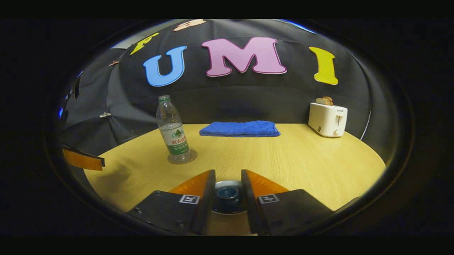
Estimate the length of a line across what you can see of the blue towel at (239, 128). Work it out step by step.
Physical span ~ 35.1 cm
Opposite edges: (203, 128), (276, 128)
Apparent span = 276 - 203 = 73 px
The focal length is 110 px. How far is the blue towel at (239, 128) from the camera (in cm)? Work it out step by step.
Distance = focal length * physical span / apparent span = 110 * 35.1 / 73 = 52.9 cm
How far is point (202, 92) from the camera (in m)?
0.582
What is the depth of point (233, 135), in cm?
49.2
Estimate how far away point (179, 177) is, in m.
0.238
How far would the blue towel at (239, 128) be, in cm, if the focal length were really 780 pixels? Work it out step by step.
Distance = focal length * physical span / apparent span = 780 * 35.1 / 73 = 375.0 cm
